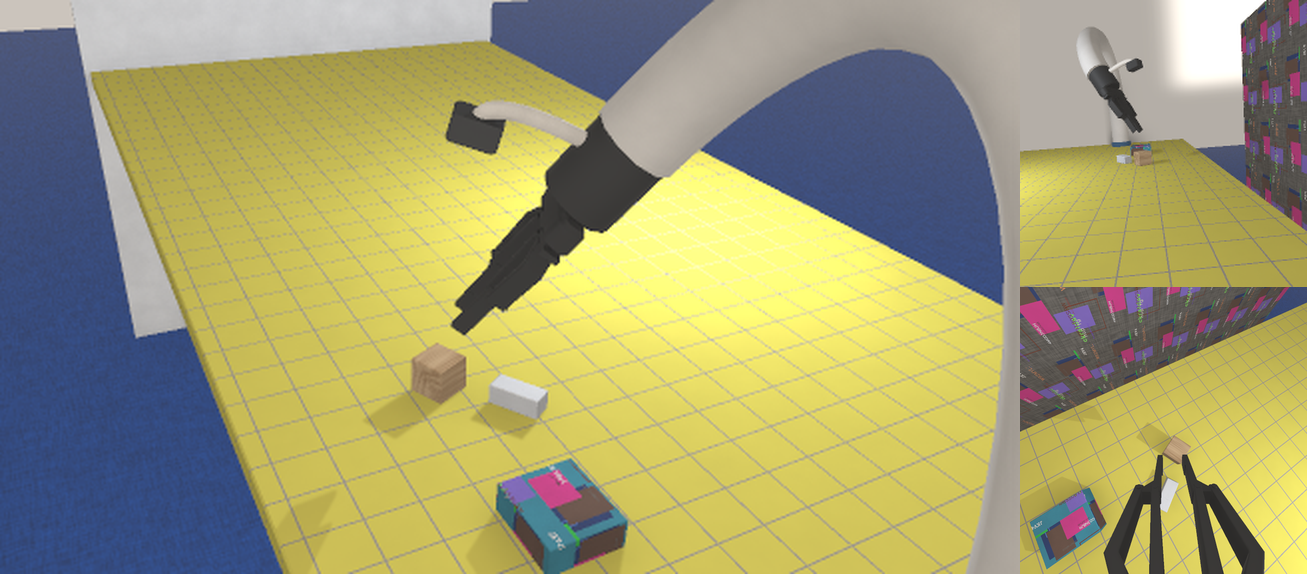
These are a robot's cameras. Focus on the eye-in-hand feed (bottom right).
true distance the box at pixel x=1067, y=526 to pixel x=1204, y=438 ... 28.2 centimeters
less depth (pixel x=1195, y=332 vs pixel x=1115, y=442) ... pixel x=1115, y=442
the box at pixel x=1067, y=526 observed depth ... 19.7 centimeters
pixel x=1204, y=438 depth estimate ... 28.3 centimeters
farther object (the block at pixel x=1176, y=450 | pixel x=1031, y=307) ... pixel x=1031, y=307
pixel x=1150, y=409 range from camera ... 29.0 centimeters
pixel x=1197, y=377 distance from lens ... 32.4 centimeters
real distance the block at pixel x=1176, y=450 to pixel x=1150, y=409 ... 11.3 centimeters
